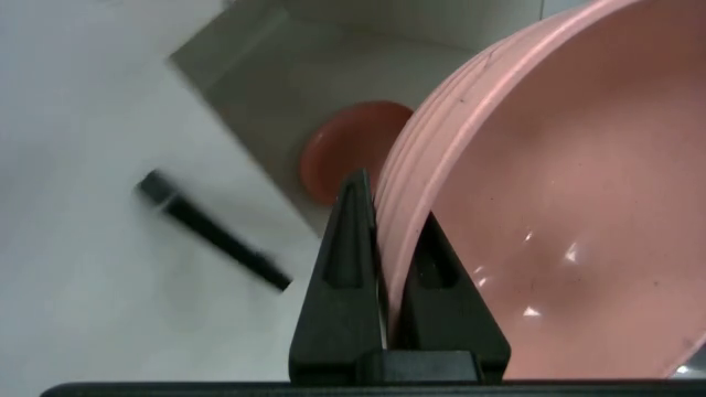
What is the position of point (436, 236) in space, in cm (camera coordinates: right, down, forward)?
(2.1, 0.8, 9.1)

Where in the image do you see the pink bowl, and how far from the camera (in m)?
[553,221], 0.156 m

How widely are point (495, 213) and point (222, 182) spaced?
5.16 inches

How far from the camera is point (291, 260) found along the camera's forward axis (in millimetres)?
254

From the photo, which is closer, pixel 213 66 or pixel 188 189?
pixel 188 189

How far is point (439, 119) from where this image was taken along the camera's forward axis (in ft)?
0.29

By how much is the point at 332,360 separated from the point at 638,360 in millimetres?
144

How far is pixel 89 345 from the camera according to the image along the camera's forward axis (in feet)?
0.54

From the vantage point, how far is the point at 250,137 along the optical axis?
0.58m

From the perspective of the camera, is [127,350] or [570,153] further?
[127,350]

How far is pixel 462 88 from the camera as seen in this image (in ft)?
0.29

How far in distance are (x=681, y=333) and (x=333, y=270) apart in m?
0.15

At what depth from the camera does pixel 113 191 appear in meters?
0.15

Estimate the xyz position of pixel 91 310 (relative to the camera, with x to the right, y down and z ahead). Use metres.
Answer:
(-0.116, 0.045, 0.159)

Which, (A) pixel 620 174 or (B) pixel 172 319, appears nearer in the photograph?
(A) pixel 620 174

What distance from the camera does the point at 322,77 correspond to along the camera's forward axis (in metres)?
0.60

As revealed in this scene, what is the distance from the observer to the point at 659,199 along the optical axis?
0.15 m

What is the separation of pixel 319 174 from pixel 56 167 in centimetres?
35.2
